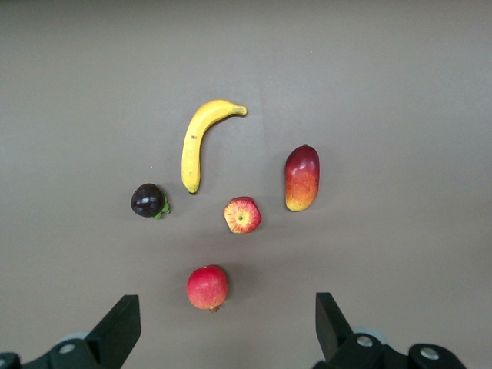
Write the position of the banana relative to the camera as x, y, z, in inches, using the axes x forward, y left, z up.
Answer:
(20.9, 2.4, 5.4)
